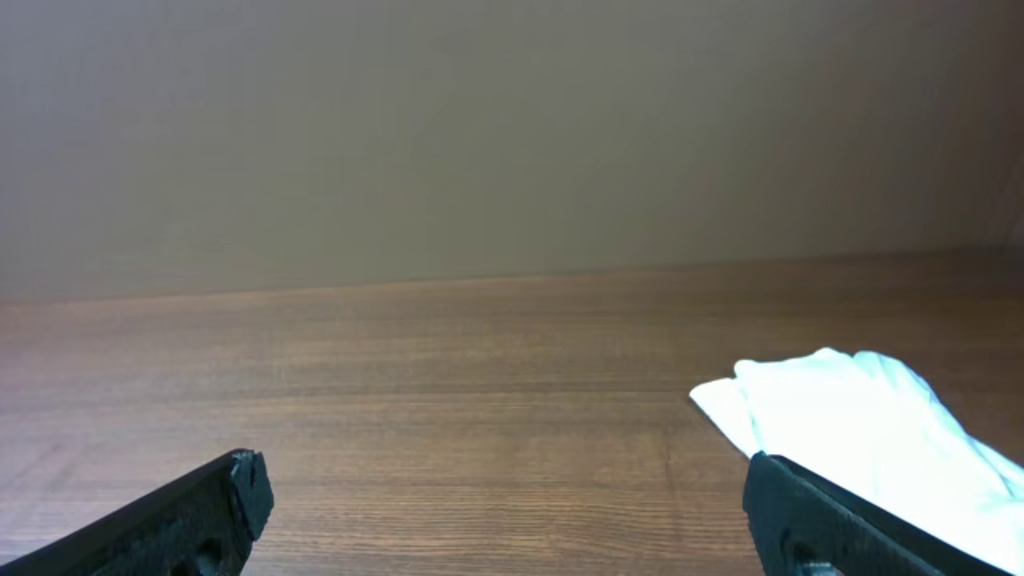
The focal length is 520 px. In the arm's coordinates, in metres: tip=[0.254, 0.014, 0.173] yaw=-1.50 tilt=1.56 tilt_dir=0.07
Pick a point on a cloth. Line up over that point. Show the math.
Cloth: pixel (840, 413)
Spot straight below the gripper: below the picture
Error right in the picture ≈ 0.217 m
Error up in the picture ≈ 0.218 m
Picture right, in the arm's axes = (cos(yaw), sin(yaw)) = (cos(-1.50), sin(-1.50)) = (0.071, -0.997)
Picture up, in the arm's axes = (-sin(yaw), cos(yaw)) = (0.997, 0.071)
Move = error right × picture right + error up × picture up = 0.217 × (0.071, -0.997) + 0.218 × (0.997, 0.071) = (0.233, -0.201) m
Target = tip + move = (0.254, 0.014) + (0.233, -0.201) = (0.487, -0.187) m
Distance to move = √(0.233² + (-0.201)²) = 0.308 m
Lined up already (within 0.02 m)? 0.308 ≥ 0.02, so no
